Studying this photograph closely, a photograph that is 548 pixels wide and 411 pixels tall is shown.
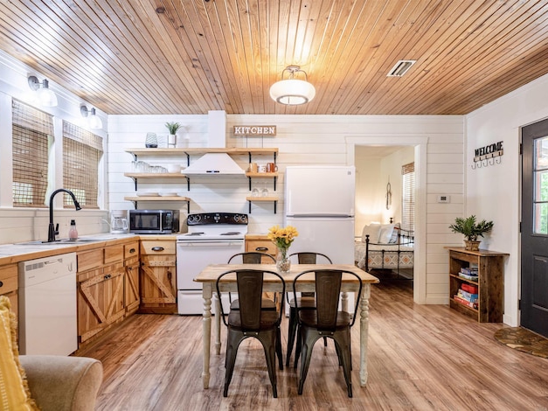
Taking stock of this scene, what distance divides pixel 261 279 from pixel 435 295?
3249 millimetres

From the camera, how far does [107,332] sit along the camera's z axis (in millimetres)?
3122

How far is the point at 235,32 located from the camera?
223cm

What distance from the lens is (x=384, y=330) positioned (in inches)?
126

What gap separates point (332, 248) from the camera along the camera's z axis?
354 centimetres

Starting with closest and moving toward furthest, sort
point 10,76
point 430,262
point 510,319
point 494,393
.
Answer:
point 494,393
point 10,76
point 510,319
point 430,262

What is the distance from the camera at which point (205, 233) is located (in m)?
4.07

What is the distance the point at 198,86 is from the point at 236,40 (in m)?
1.02

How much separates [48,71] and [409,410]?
13.2 feet

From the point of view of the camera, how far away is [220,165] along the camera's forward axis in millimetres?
3856

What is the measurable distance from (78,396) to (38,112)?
2.88 meters

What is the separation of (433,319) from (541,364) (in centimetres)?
111

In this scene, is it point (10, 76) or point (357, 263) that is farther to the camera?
point (357, 263)

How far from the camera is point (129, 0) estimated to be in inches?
74.3

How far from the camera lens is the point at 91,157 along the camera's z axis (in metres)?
3.93

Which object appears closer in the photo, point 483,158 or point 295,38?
point 295,38

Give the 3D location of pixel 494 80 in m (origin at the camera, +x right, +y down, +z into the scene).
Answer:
(2.20, -1.24, 3.05)

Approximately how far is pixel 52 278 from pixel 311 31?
8.43 feet

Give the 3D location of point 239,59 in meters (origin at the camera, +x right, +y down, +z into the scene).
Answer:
(-0.29, -1.26, 2.62)

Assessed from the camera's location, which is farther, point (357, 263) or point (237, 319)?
point (357, 263)

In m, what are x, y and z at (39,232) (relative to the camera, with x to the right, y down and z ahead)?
(-2.23, 0.25, 2.91)

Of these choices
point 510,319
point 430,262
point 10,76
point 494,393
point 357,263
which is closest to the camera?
point 494,393

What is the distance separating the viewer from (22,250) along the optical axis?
6.99 feet
